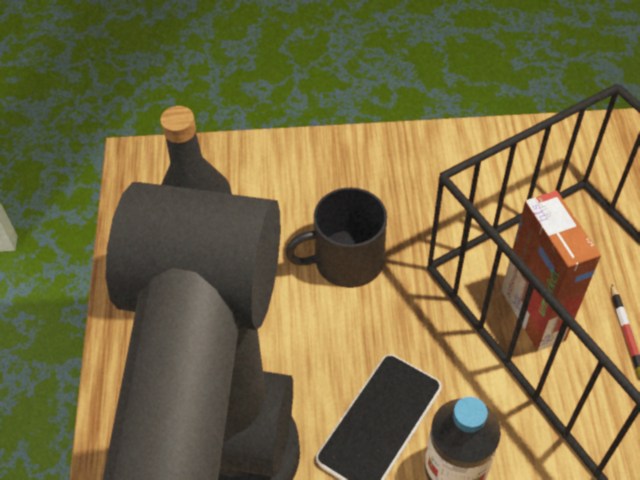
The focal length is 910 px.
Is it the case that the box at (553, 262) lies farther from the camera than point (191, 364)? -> Yes
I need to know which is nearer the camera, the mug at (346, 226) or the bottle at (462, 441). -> bottle
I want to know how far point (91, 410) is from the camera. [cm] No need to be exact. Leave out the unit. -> 100
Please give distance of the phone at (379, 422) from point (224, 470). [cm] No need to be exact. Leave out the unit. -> 18
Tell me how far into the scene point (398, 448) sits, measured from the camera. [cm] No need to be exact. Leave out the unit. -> 95
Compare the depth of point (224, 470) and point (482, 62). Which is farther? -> point (482, 62)
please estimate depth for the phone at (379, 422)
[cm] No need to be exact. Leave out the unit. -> 97
